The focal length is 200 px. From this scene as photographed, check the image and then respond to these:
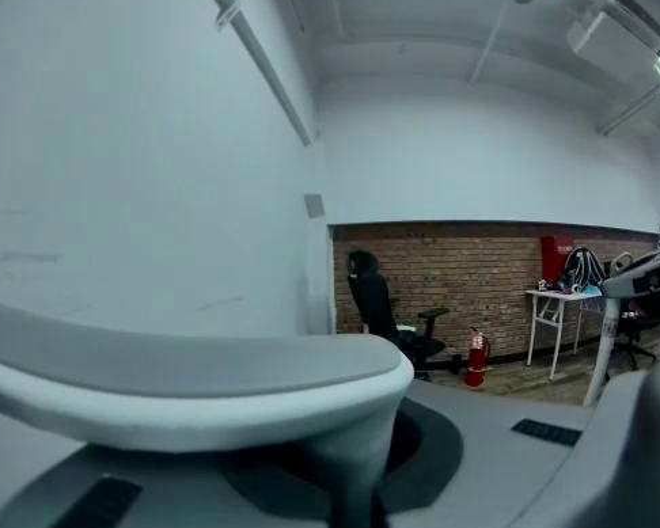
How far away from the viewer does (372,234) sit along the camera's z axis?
6.179 feet

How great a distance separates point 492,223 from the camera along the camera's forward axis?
163.5cm

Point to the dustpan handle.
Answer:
[163, 372]

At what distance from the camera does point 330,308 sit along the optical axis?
186.4cm

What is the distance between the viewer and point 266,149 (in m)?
0.999

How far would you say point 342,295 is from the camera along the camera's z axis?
192.9cm

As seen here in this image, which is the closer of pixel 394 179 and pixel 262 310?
pixel 262 310

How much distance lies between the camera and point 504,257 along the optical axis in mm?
1645

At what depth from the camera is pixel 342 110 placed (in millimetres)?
1753

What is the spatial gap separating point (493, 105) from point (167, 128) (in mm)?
2800

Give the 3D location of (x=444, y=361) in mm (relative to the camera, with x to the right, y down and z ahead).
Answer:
(1111, 949, 1732)

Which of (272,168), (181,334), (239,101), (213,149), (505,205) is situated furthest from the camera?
(505,205)

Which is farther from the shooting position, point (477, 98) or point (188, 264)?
point (477, 98)

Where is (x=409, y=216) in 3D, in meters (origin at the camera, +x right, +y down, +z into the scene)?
(0.683, -0.409, 1.677)

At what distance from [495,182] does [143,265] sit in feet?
7.943

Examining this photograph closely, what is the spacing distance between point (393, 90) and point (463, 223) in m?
1.531

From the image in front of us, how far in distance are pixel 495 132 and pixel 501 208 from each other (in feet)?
2.688

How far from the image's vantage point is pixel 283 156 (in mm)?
1217
